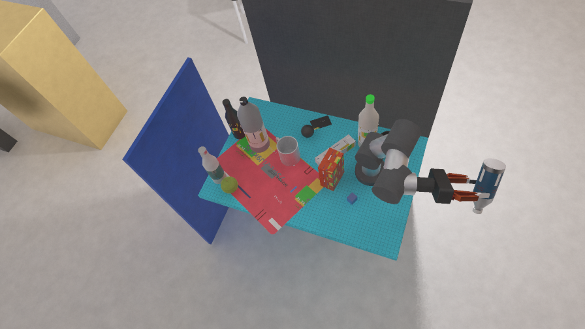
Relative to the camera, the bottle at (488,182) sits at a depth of 3.9 feet.
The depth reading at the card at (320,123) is 5.7 feet.
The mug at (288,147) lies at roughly 5.5 feet from the camera.
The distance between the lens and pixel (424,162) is 8.4 feet.
